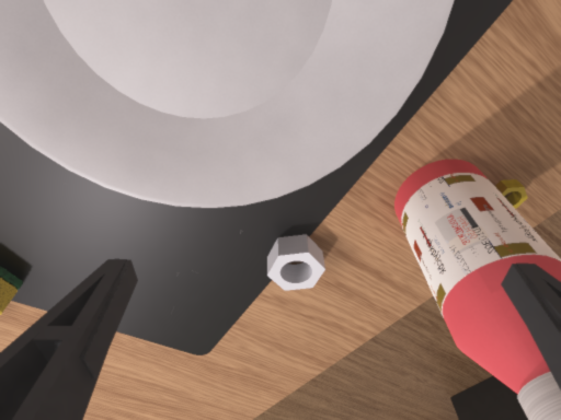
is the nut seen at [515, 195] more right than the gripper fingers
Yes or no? Yes
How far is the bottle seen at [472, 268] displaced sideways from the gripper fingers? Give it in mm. From here, 67 mm to the right.
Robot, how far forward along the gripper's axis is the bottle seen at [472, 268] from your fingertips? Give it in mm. That'd be 39 mm.
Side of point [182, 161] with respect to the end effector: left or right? Left, as far as I can tell.
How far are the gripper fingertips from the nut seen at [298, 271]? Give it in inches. My estimate: 6 in.
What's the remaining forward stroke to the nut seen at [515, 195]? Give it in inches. It's 4 in.
